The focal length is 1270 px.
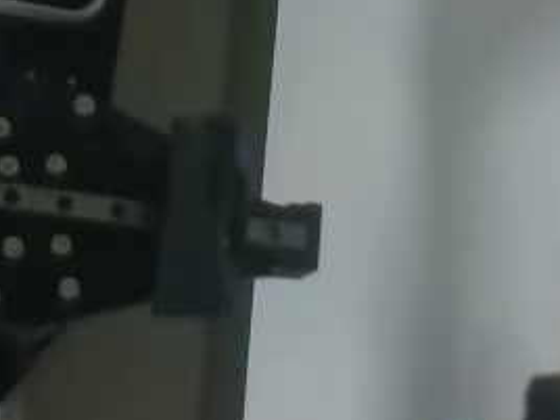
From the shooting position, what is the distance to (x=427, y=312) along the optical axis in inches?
21.00

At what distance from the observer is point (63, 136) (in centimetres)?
34.4

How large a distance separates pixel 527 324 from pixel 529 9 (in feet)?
0.363

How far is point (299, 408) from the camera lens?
695 millimetres

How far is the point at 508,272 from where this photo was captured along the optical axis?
1.524 feet

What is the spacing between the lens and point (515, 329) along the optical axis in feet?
1.509

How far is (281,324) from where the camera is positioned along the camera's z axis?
73.5 cm

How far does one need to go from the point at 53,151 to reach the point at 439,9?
23.8 cm

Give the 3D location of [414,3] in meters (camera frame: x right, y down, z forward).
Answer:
(0.059, -0.091, 0.560)

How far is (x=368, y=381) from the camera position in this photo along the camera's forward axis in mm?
596

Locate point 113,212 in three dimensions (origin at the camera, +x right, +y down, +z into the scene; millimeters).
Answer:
(-46, 1, 348)

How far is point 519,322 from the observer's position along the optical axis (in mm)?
457

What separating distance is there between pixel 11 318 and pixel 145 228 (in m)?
0.044

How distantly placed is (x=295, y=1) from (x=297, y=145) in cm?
8.7

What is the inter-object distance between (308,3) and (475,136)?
0.240 metres

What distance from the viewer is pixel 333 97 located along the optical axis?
0.663 m

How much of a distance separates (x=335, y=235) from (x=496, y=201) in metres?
0.181

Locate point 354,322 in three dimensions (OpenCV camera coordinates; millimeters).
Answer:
(35, 54, 618)
